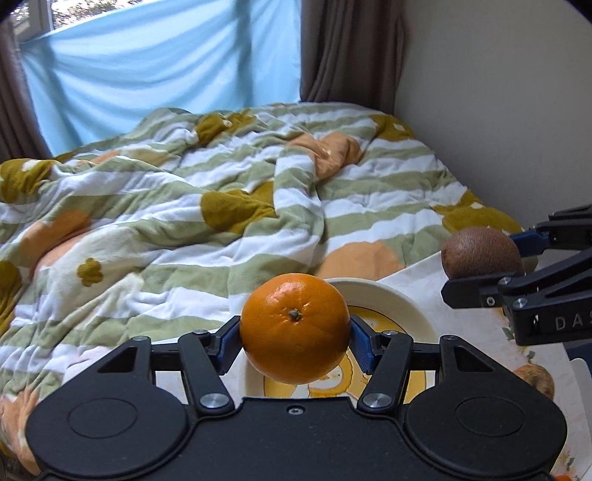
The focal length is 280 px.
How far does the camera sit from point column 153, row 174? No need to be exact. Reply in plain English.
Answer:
Point column 153, row 174 appears at a camera distance of 646mm.
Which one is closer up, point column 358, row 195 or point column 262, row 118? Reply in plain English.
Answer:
Comparing how far point column 358, row 195 and point column 262, row 118 are from the camera, the nearer is point column 358, row 195.
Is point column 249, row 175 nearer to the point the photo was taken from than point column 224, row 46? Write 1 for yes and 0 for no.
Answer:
1
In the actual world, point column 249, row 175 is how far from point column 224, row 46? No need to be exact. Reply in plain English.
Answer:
A straight line from point column 249, row 175 to point column 224, row 46 would be 761mm long.
